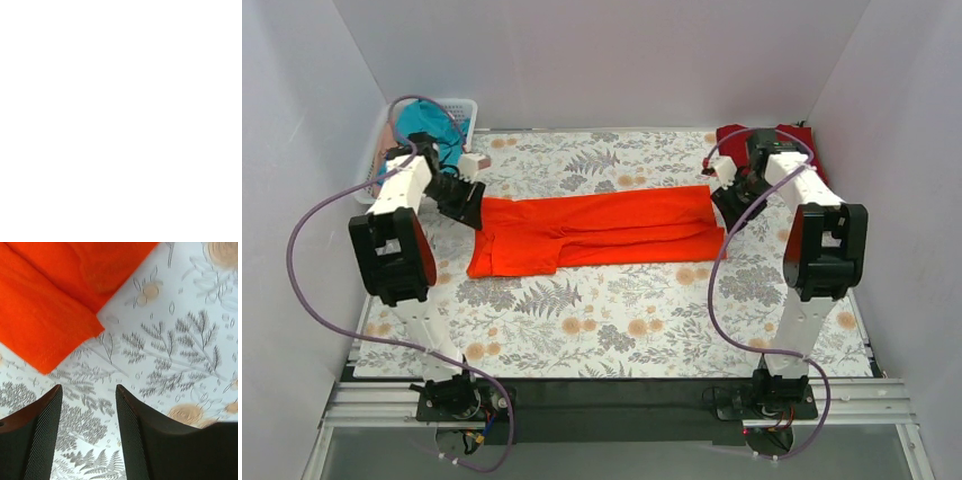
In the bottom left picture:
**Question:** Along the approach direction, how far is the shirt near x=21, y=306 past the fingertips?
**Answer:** About 6.7 cm along the axis.

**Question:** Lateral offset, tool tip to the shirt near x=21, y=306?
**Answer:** Just about 6.0 cm to the left.

